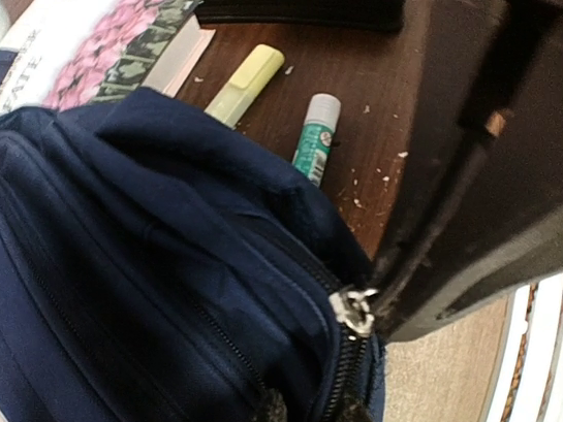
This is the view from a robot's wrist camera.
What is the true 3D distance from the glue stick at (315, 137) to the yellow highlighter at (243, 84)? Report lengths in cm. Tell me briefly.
Estimated: 6.5 centimeters.
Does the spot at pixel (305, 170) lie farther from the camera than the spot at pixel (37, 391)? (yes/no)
Yes
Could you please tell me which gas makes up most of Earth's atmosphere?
Nitrogen
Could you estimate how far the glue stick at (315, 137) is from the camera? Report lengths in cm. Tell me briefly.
About 20.3 centimeters.
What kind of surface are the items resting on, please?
They are on a dark brown, wood-look surface with small pale scraps scattered on it.
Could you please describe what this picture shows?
The picture shows a navy blue fabric bag with a zipper in the foreground, with a pale yellow highlighter, a green and white glue stick and a book or notebook with a pink floral design behind it.
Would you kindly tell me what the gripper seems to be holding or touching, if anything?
Dark tips at the bottom edge, which may be the gripper's, appear to be at the navy bag near its zipper, but it isn't clear whether they are gripping it.
